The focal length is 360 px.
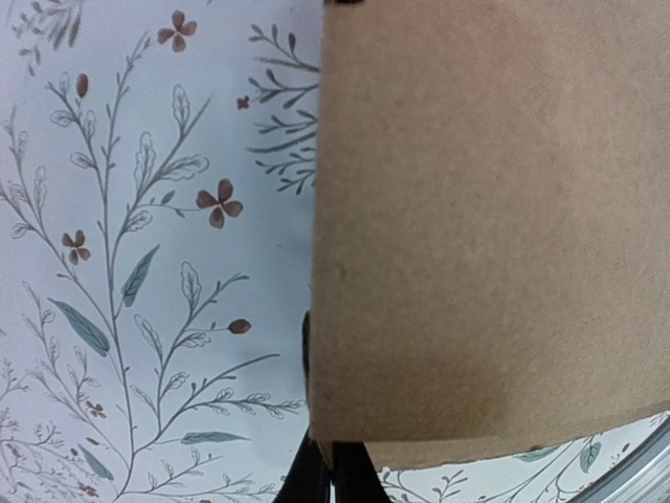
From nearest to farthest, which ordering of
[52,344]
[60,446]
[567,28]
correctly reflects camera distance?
1. [567,28]
2. [52,344]
3. [60,446]

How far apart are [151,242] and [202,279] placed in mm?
21

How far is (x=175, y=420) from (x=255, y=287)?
81 millimetres

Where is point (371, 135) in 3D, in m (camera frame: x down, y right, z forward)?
(-0.028, 0.010, 0.089)

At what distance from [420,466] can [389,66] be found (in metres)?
0.161

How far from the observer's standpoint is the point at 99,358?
12.5 cm

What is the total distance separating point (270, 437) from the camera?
5.27 inches

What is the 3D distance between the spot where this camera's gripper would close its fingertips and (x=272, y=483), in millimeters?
87

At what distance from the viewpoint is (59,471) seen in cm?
16.6

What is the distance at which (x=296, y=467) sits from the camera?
0.066m

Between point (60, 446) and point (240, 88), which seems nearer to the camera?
point (240, 88)

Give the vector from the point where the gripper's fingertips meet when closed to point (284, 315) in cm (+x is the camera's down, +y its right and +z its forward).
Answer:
(-3.0, -1.6, 2.1)

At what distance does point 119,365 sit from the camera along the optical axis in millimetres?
125

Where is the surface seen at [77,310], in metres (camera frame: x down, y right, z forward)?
(0.026, -0.103, 0.118)

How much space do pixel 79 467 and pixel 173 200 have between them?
0.664ft

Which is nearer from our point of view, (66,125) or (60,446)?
(66,125)

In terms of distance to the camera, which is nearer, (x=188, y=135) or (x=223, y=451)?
(x=188, y=135)

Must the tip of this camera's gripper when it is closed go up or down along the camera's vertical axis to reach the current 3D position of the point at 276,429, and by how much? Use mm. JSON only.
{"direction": "down", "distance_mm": 22}

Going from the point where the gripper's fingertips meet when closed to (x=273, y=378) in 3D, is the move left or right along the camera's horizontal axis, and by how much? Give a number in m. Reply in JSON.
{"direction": "left", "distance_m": 0.022}

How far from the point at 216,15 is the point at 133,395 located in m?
0.150

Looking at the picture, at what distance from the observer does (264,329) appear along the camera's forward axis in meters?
0.116

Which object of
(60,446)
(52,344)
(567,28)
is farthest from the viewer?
(60,446)

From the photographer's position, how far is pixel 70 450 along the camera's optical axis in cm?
15.3

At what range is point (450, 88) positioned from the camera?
86mm

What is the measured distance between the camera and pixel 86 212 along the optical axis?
0.343ft

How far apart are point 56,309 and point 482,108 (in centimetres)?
17.3

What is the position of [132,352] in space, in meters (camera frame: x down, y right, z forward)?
(0.042, -0.079, 0.123)
